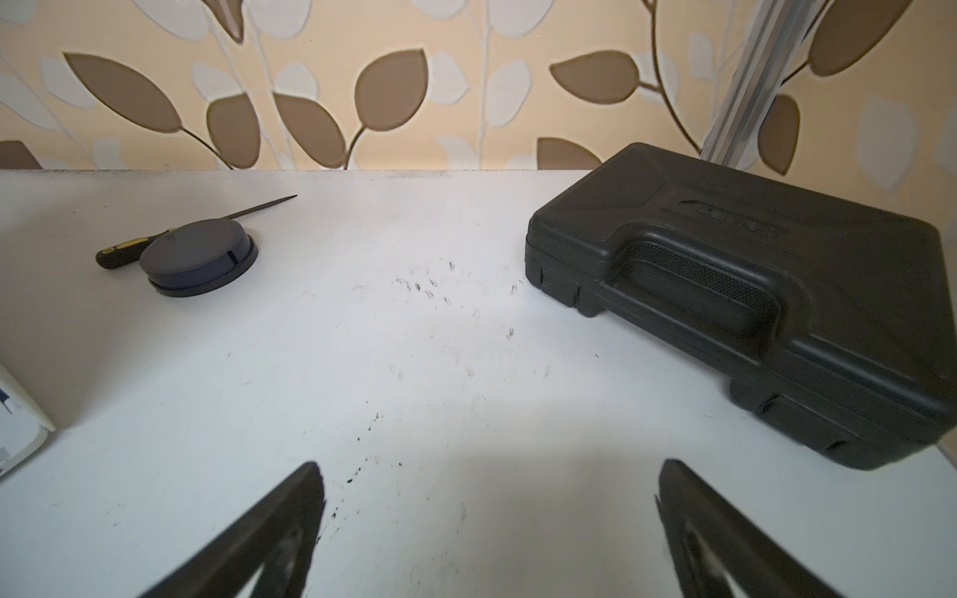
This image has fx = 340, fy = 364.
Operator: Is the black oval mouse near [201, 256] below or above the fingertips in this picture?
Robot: above
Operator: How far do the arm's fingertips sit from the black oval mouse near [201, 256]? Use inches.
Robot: 12.4
